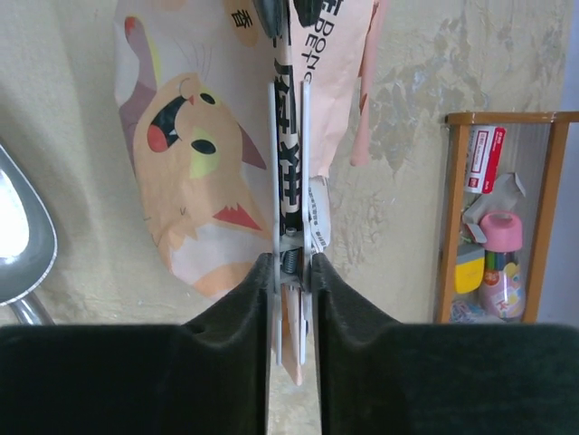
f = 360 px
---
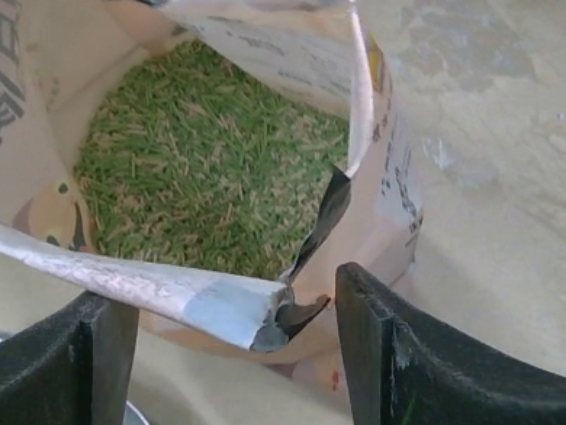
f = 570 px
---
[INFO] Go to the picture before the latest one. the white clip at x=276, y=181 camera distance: 14.5 centimetres
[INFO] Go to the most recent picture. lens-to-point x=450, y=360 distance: 8.5 centimetres
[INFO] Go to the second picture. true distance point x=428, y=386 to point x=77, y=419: 5.6 centimetres
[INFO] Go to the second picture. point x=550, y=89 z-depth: 34.9 centimetres
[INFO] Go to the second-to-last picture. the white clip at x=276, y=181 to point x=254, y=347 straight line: 7.7 centimetres
